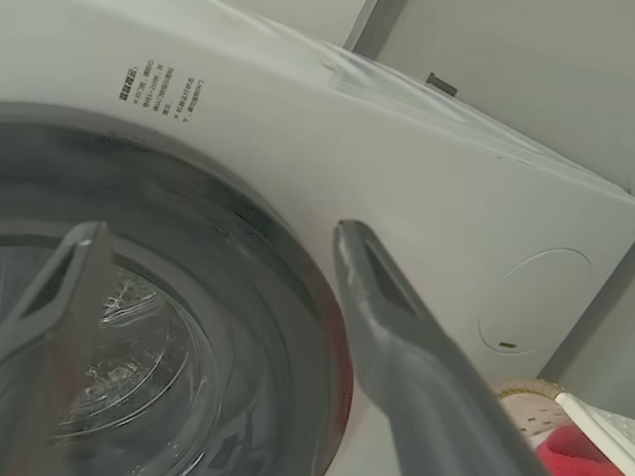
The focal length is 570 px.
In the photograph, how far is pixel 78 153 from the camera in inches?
13.24

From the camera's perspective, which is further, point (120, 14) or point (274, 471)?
point (274, 471)

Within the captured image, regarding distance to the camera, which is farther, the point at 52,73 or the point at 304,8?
the point at 304,8

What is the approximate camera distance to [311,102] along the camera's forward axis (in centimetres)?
38.6

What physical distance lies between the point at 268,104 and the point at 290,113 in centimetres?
1.7

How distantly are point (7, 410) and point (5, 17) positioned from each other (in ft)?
1.025

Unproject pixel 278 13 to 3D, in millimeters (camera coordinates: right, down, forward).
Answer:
(-69, -391, 975)

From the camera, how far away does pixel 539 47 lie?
774mm

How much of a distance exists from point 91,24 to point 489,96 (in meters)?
0.641

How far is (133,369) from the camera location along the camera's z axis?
0.494 meters

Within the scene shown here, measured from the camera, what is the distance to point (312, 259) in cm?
42.8

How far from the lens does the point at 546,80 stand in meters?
0.746

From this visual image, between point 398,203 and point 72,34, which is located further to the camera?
point 398,203

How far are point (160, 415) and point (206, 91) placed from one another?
31.2cm

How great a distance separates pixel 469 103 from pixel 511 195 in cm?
43.7

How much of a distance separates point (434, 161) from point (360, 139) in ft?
0.210

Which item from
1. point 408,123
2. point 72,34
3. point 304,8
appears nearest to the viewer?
point 72,34

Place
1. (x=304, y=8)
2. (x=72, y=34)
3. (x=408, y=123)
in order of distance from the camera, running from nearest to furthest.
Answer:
1. (x=72, y=34)
2. (x=408, y=123)
3. (x=304, y=8)

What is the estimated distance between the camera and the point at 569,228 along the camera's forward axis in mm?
512

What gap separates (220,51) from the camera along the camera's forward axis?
1.163 feet

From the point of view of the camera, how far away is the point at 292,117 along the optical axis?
1.267 ft

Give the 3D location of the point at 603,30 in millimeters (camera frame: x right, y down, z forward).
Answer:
(324, -239, 686)

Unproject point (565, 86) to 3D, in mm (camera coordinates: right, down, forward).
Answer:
(293, -183, 716)
